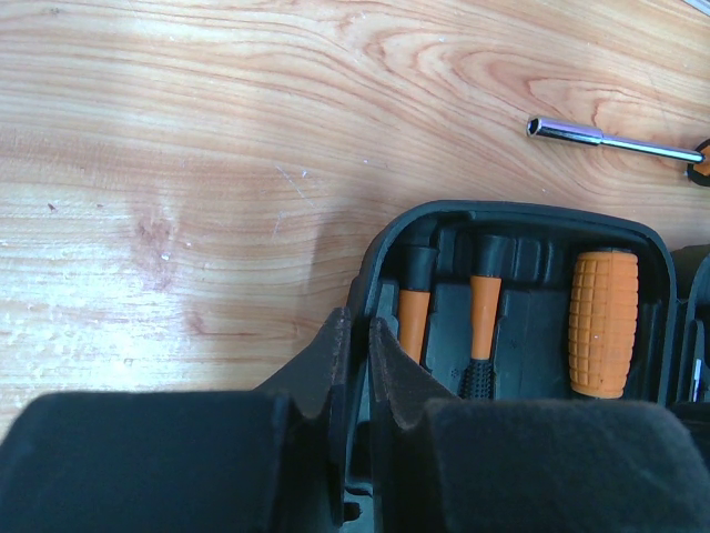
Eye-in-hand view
fingertip-to-orange handle at [484, 288] lateral offset (centimeters; positive means right): +4.7
the orange handle at [484, 288] approach depth from the gripper tips (centimeters): 2.0
L/R of the chrome rod w.r.t. gripper: right
end effector advance needed to reach the chrome rod (centimeters): 9.1
